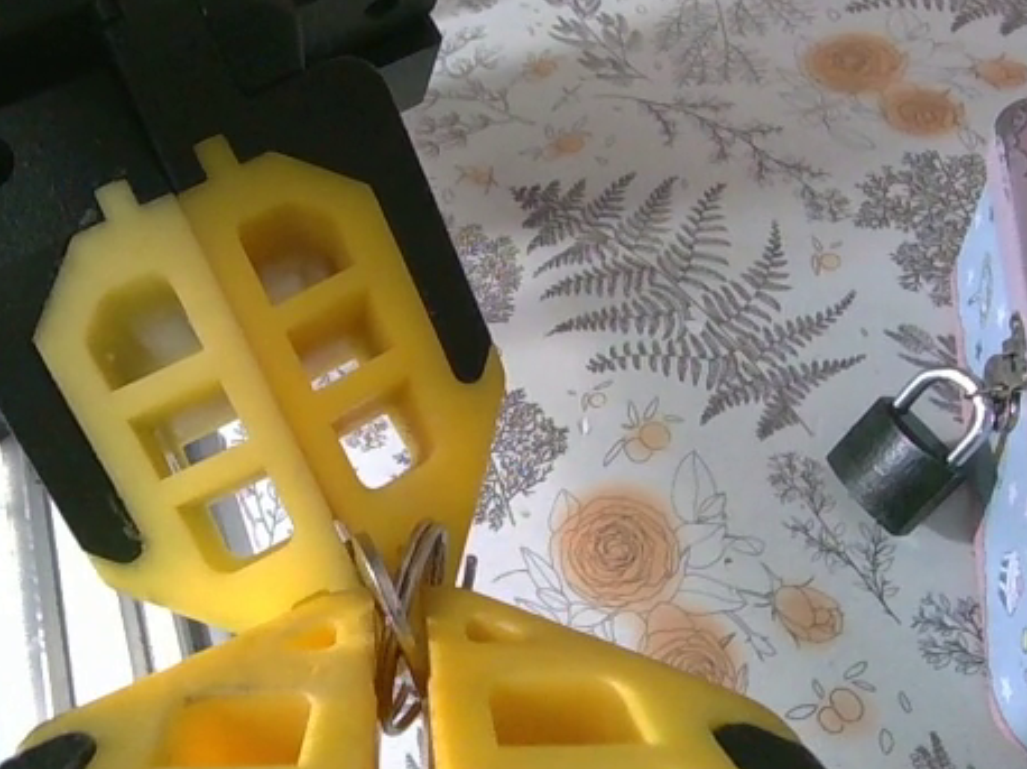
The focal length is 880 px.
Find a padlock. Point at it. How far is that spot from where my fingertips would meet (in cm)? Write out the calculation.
Where the fingertips would meet: at (401, 633), depth: about 9.3 cm
Padlock: at (893, 467), depth: about 25.5 cm
Forward = object depth - fingertip depth = 25.5 - 9.3 = 16.2 cm
Right of the fingertips: about 14.7 cm
Down from the fingertips: about 1.4 cm
Distance = sqrt(forward^2 + right^2 + down^2) = sqrt(16.2^2 + 14.7^2 + 1.4^2) = 21.9 cm
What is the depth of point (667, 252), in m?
0.352
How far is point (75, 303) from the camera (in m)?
0.093
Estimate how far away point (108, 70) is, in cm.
9.6
